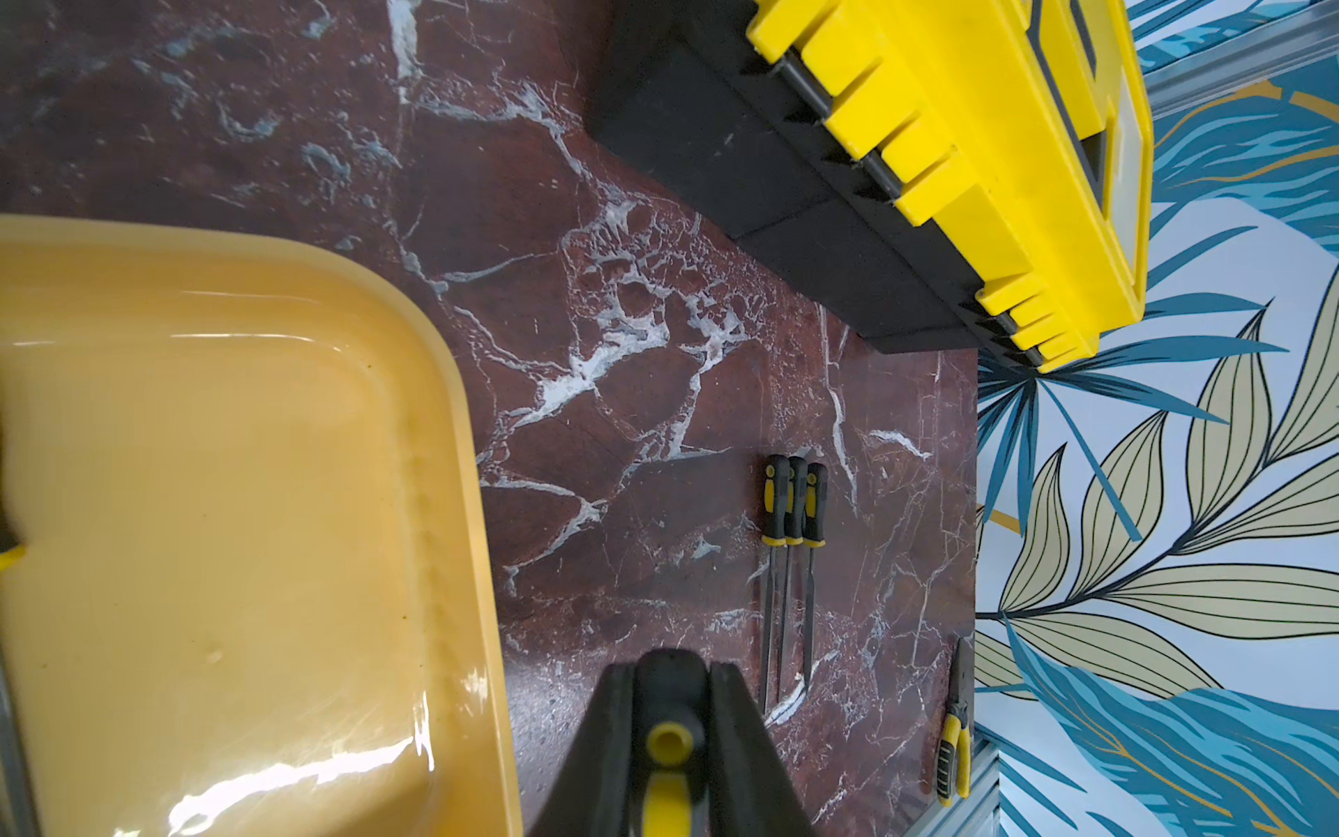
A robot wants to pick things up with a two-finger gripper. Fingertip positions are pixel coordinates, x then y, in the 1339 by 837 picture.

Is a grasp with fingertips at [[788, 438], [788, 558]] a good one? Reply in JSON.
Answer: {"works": true}

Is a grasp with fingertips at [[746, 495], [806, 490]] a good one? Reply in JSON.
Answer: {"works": false, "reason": "blocked"}

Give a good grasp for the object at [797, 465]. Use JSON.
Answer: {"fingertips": [[766, 439], [788, 555]]}

